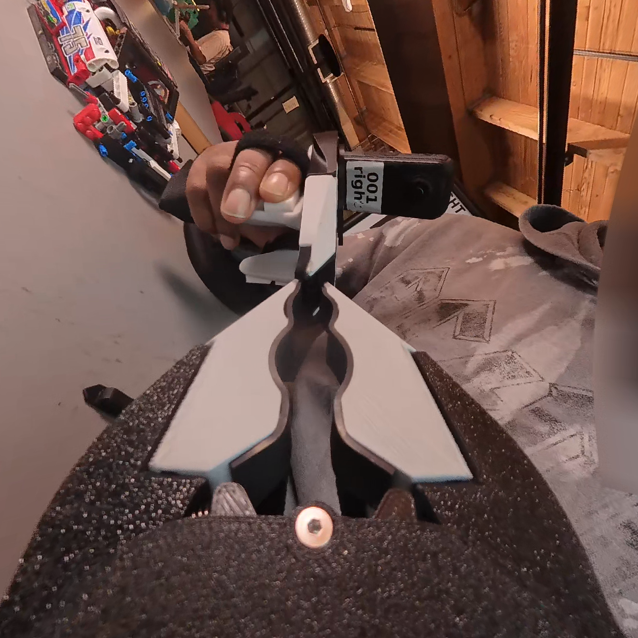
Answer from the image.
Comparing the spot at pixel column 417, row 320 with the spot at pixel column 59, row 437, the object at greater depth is the spot at pixel column 417, row 320.
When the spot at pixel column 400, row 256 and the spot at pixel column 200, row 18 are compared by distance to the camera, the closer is the spot at pixel column 400, row 256.
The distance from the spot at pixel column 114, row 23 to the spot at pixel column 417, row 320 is 444mm.
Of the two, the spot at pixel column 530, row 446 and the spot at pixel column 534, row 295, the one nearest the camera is the spot at pixel column 530, row 446.
